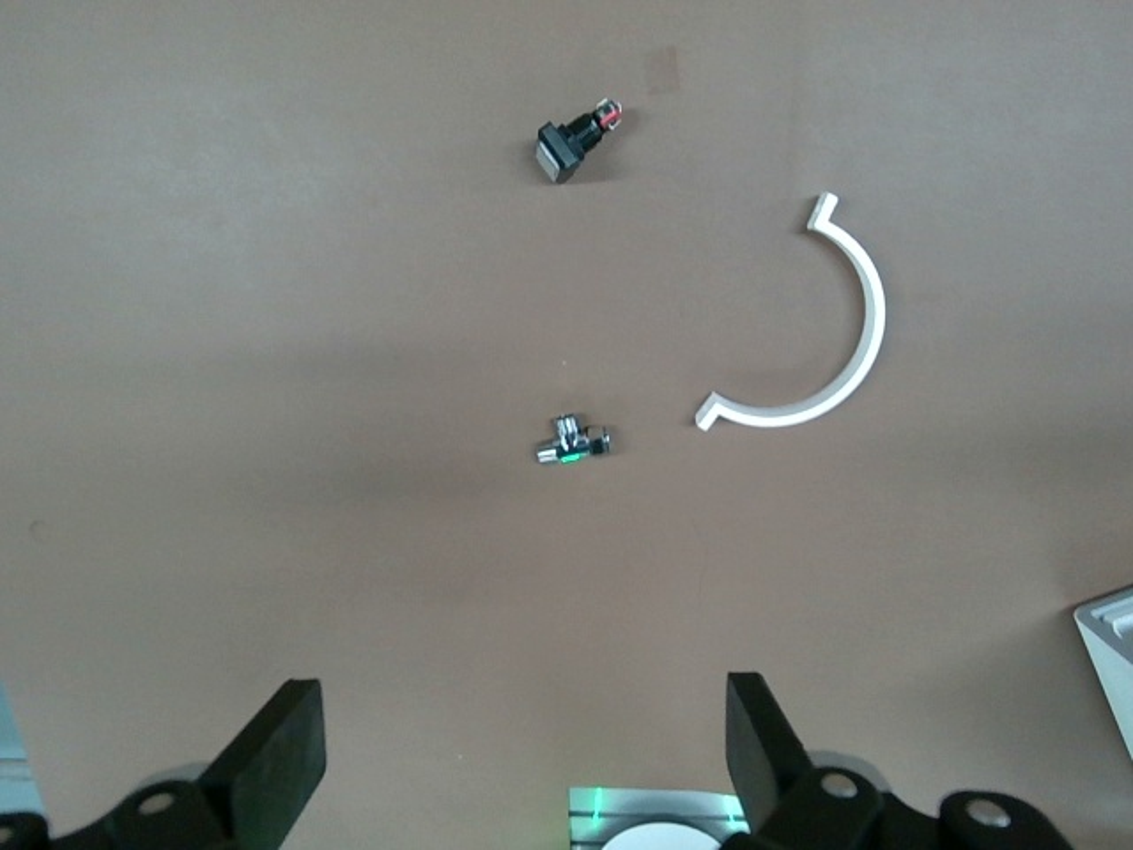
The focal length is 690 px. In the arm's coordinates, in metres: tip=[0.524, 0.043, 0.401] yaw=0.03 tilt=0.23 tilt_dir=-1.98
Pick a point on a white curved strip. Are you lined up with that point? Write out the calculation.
White curved strip: at (792, 415)
Going straight down, the gripper lands at: (608, 360)
Gap right in the image ≈ 0.144 m
Gap up in the image ≈ -0.041 m
Image right, in the arm's axes = (cos(yaw), sin(yaw)) = (cos(0.03), sin(0.03)) = (1.000, 0.030)
Image up, in the arm's axes = (-sin(yaw), cos(yaw)) = (-0.030, 1.000)
Move = gap right × image right + gap up × image up = 0.144 × (1.000, 0.030) + (-0.041) × (-0.030, 1.000) = (0.145, -0.037) m
Goal = tip + move = (0.524, 0.043) + (0.145, -0.037) = (0.669, 0.006) m
Distance to move = √(0.145² + (-0.037)²) = 0.150 m
Lined up (within 0.02 m)? 0.150 ≥ 0.02, so no
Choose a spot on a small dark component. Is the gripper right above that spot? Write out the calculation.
Small dark component: at (563, 146)
Going straight down, the gripper lands at: (608, 360)
Gap right in the image ≈ -0.027 m
Gap up in the image ≈ 0.157 m
Image right, in the arm's axes = (cos(yaw), sin(yaw)) = (cos(0.03), sin(0.03)) = (1.000, 0.030)
Image up, in the arm's axes = (-sin(yaw), cos(yaw)) = (-0.030, 1.000)
Move = gap right × image right + gap up × image up = -0.027 × (1.000, 0.030) + 0.157 × (-0.030, 1.000) = (-0.032, 0.156) m
Goal = tip + move = (0.524, 0.043) + (-0.032, 0.156) = (0.492, 0.199) m
Distance to move = √((-0.032)² + 0.156²) = 0.159 m
Lined up (within 0.02 m)? 0.159 ≥ 0.02, so no
